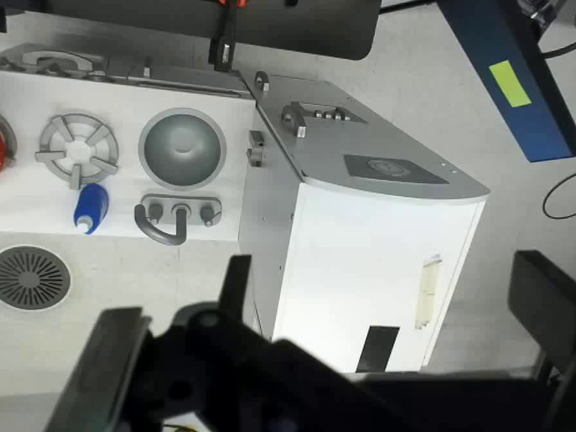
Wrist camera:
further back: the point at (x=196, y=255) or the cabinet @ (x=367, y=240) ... the point at (x=196, y=255)
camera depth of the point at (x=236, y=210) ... 96 cm
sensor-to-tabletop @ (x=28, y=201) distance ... 90 cm
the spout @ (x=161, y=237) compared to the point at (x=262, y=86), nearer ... the spout @ (x=161, y=237)
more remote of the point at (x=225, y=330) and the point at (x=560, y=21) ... the point at (x=560, y=21)
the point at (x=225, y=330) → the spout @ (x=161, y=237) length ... 71 cm
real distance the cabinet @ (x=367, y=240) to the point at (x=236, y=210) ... 43 cm
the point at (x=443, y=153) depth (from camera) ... 155 cm
